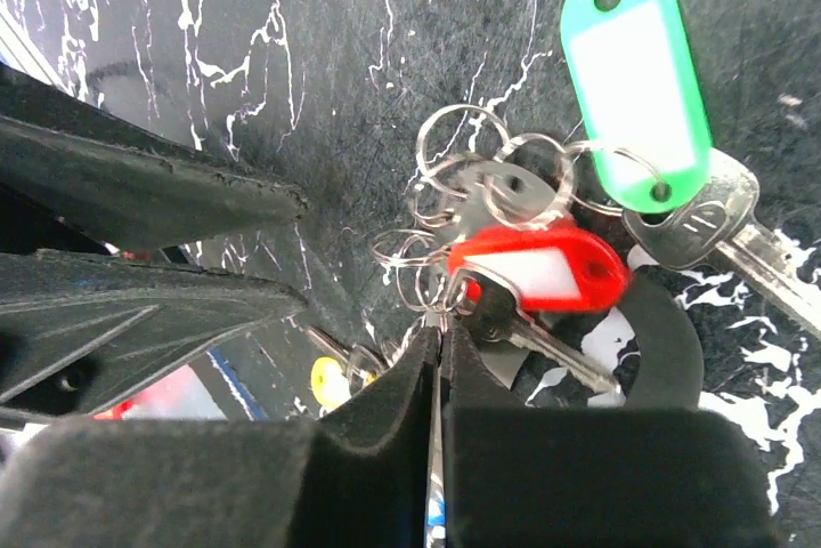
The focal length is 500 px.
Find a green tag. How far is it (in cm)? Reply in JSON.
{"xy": [635, 96], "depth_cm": 9.6}
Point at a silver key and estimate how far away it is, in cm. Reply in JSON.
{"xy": [714, 234], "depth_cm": 10.0}
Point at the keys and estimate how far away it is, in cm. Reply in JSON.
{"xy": [502, 188], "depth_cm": 12.1}
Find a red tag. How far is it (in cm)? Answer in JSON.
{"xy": [537, 268], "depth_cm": 11.9}
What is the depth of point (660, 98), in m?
0.093
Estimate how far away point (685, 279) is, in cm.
10.8
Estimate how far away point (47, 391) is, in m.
0.139
